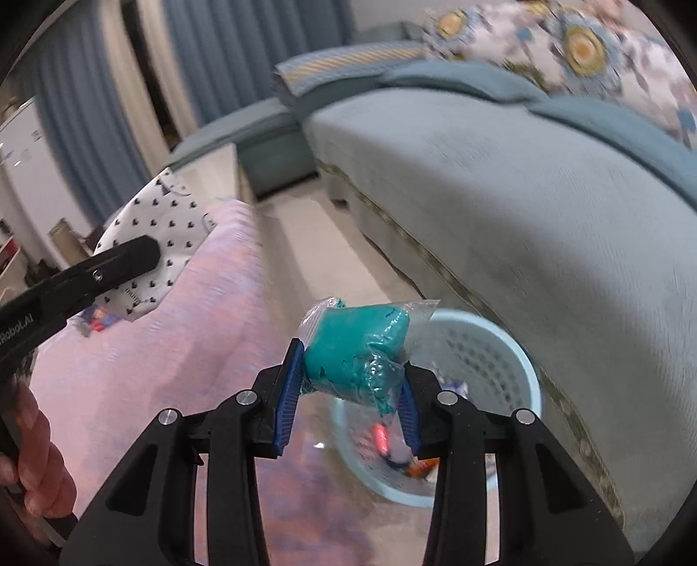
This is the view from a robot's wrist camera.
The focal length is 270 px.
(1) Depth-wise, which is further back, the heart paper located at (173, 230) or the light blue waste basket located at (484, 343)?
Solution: My answer is the light blue waste basket.
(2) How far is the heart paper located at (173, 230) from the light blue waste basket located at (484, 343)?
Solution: Approximately 15.5 inches.
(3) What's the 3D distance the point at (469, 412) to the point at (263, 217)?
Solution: 49.4 inches or so.
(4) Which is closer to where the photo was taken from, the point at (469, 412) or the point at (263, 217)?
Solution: The point at (469, 412) is in front.
